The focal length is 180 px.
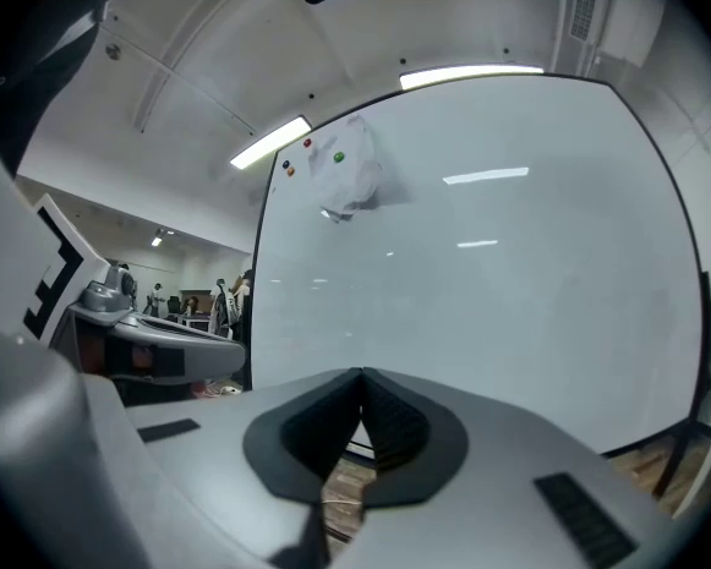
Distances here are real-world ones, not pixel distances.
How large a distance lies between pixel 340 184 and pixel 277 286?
0.32 meters

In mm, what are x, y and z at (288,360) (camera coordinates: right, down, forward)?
(-171, 194, 438)

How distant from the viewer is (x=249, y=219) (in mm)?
3030

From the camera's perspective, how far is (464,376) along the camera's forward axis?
256mm

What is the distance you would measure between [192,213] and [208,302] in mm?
1943

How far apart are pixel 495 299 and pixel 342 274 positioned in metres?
0.29

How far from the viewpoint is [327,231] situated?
16.66 inches

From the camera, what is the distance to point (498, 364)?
0.766ft

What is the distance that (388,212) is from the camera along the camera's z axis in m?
0.35

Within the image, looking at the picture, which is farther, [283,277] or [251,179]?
[251,179]

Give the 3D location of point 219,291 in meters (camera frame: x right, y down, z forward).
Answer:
(-2.158, 0.133, 2.563)

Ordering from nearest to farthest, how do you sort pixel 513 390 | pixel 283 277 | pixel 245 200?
pixel 513 390, pixel 283 277, pixel 245 200

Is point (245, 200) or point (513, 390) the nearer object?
point (513, 390)

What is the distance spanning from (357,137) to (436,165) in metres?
0.23

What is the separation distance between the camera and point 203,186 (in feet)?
7.11

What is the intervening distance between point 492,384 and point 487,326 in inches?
3.81

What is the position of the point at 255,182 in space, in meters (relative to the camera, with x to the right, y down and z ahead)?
(-1.725, -1.717, 2.675)

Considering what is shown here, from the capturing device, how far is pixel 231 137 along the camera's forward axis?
180.9cm

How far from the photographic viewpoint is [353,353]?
357mm

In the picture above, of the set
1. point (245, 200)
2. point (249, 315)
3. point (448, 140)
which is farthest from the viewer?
point (245, 200)

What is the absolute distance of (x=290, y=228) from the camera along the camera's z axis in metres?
0.49

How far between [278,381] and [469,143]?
0.73 metres

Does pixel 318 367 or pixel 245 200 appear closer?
pixel 318 367
